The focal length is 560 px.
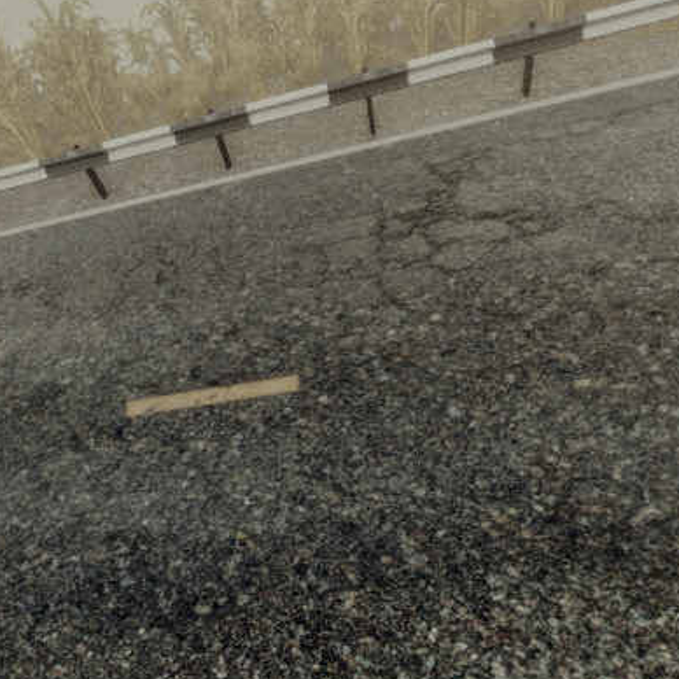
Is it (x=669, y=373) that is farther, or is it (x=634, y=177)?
(x=634, y=177)

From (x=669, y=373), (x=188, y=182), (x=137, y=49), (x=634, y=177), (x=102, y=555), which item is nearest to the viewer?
(x=102, y=555)

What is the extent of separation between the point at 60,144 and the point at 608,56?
27.9 ft

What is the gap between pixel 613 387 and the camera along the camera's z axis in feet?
15.8

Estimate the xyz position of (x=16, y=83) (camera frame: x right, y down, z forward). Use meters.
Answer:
(-5.96, -4.71, 9.77)

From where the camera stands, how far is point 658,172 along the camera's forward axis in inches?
246

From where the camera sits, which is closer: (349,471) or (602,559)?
(602,559)

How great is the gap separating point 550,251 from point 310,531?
353 cm

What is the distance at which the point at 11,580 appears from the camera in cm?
445

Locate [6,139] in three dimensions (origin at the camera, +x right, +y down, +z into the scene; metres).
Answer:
(-6.22, -3.72, 9.80)

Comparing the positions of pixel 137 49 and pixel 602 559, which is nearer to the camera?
pixel 602 559

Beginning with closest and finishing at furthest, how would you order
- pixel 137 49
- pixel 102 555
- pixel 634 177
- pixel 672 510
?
pixel 672 510
pixel 102 555
pixel 634 177
pixel 137 49

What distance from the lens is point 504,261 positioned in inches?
229

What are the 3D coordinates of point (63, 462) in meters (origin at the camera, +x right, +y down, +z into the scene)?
(-2.71, 1.21, 5.09)

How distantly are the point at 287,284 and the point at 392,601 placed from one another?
3.36 meters

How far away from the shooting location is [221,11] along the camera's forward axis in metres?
9.53

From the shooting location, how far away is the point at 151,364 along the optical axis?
18.7 ft

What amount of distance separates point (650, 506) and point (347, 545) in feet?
6.99

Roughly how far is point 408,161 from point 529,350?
3.13 meters

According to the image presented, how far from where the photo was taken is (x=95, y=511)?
186 inches

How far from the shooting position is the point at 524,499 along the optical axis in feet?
14.3

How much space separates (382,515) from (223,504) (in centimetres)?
134

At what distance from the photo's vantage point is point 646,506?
4233 millimetres
